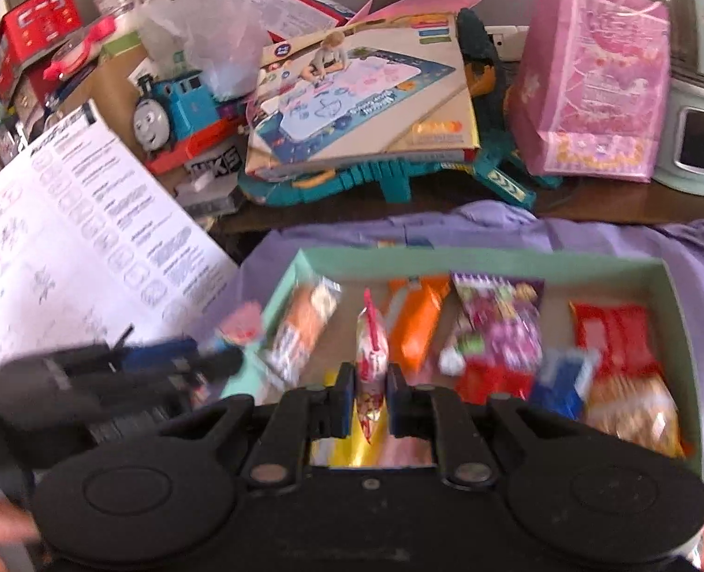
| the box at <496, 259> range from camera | 299 millimeters |
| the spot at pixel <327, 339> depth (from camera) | 350 millimeters |
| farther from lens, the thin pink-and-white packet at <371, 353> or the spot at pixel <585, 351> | the spot at pixel <585, 351> |
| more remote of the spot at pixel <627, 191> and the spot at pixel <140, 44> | the spot at pixel <140, 44> |
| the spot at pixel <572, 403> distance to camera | 203 millimeters |
